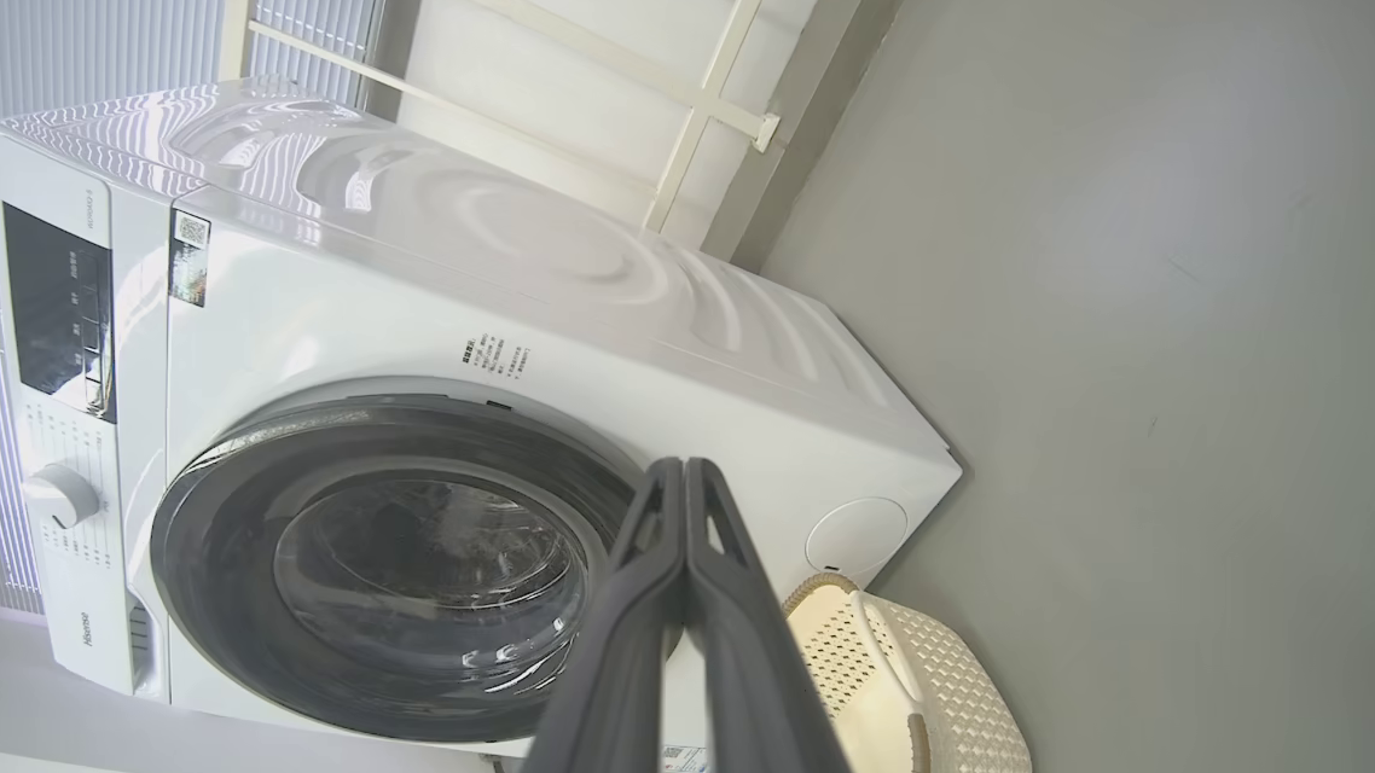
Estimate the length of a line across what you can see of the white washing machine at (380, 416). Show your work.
Physical span ≈ 77.1 cm
Edge pixels: (8, 367), (945, 492)
Span in pixels = √((945 − 8)² + (492 − 367)²) = 945 px
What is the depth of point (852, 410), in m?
0.542
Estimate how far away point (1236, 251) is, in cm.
41.2
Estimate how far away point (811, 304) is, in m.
0.765
